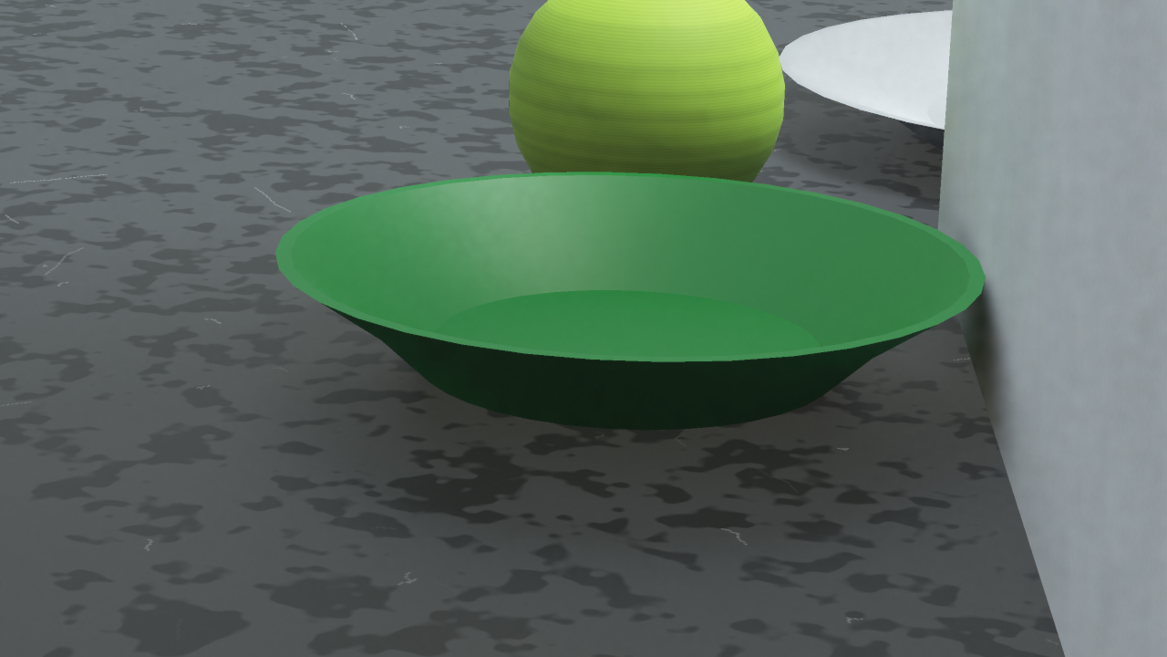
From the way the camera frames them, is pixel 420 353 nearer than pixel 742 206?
Yes

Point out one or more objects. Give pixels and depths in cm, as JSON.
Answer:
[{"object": "plate", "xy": [629, 291], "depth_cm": 64.8}]

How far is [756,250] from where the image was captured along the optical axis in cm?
65.2

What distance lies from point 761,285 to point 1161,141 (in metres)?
0.246

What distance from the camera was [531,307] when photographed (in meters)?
0.634

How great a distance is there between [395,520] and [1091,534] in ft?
0.425

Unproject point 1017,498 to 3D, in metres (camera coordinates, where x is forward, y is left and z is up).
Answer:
(0.537, -0.077, -0.030)

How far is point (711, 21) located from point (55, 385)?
0.612 ft

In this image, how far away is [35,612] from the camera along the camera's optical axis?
0.476 metres

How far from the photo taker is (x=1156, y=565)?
393 millimetres

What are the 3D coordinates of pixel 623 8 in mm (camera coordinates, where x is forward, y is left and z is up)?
(689, -9, 73)

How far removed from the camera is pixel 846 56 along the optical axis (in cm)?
84.9

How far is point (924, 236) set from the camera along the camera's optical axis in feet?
2.068

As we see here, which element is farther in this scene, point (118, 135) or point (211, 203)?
point (118, 135)

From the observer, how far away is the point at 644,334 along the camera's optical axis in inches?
24.32

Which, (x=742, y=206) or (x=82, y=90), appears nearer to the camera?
(x=742, y=206)

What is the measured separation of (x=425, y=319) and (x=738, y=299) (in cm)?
7.0

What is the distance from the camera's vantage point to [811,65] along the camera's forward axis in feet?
2.714
